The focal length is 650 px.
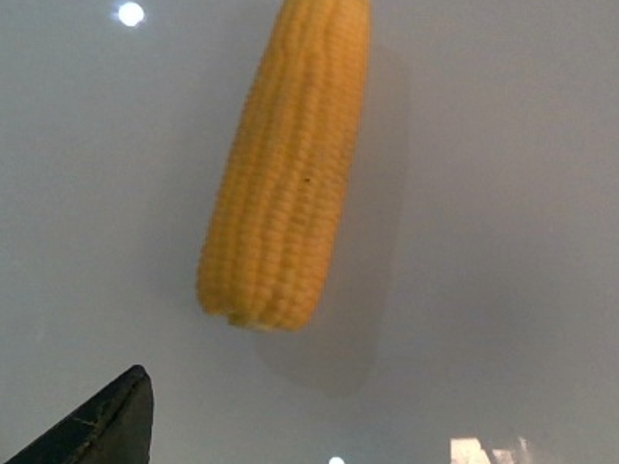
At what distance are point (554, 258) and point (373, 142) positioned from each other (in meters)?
0.098

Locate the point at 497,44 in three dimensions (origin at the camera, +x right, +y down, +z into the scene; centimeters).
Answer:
(9.1, -9.0, 30.7)

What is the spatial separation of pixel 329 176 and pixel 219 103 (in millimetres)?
87

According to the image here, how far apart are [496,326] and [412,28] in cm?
14.8

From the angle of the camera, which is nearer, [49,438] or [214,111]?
[49,438]

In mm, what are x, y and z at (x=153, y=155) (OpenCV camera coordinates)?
(-73, -36, 318)

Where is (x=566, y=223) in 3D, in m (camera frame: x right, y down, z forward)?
(0.117, -0.004, 0.287)

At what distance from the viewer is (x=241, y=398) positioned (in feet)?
0.958

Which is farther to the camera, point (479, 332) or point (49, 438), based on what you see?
point (479, 332)

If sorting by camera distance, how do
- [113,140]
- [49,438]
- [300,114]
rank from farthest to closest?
1. [113,140]
2. [300,114]
3. [49,438]

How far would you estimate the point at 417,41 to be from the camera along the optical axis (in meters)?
0.312

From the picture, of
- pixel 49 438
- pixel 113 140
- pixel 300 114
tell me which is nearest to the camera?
pixel 49 438

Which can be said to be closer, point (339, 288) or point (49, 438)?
point (49, 438)

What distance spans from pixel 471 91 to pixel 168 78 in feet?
0.482

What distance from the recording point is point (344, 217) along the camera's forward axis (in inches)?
11.74

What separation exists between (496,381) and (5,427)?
224 millimetres

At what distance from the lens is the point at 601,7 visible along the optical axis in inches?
12.02

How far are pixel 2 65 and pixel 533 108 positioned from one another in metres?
0.264

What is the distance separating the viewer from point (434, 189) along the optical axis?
296mm

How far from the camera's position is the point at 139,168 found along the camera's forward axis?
31.8cm

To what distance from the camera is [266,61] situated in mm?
270

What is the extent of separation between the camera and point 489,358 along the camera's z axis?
0.922ft

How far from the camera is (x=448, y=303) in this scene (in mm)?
287
